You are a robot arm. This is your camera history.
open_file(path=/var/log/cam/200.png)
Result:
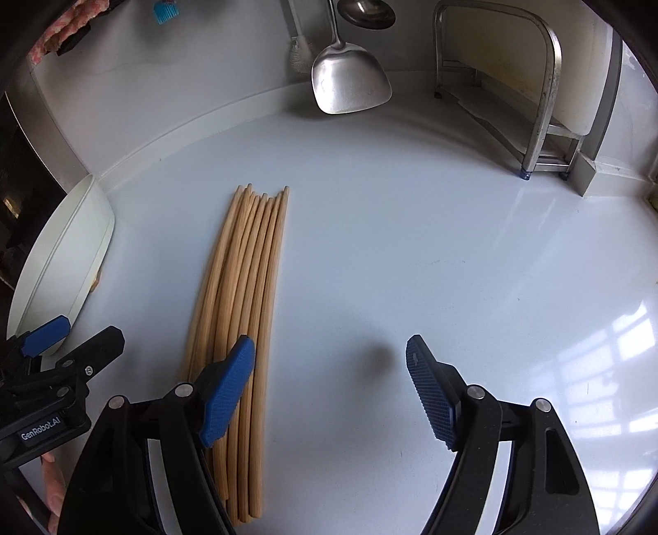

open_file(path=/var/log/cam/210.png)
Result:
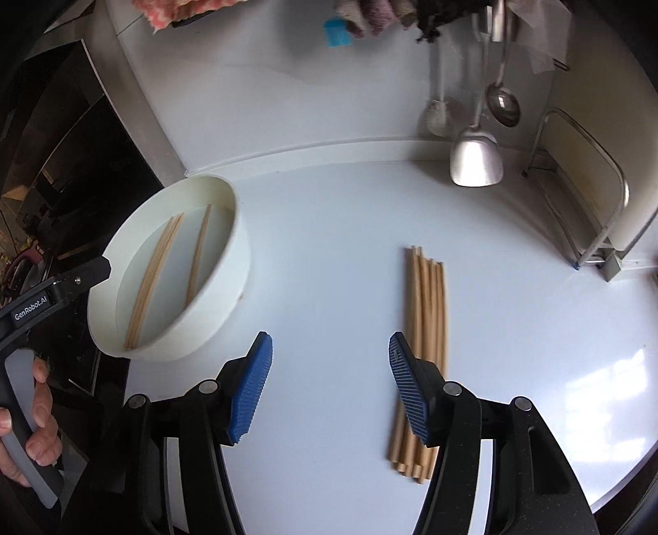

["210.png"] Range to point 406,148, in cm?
37.4

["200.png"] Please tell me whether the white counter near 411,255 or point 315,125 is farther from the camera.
point 315,125

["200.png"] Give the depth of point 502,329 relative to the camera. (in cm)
12.1

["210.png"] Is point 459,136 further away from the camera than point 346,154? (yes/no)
No

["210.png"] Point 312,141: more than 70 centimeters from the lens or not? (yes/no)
No

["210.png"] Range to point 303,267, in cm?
30.9

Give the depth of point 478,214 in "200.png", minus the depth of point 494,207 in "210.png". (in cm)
-15.0

